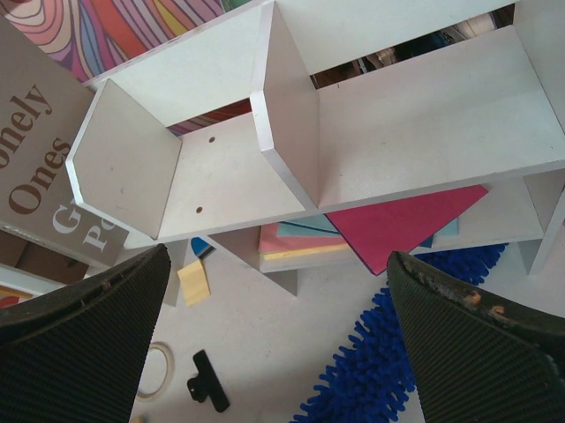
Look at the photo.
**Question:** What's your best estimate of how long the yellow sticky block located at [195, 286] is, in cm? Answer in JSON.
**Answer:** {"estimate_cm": 7.5}

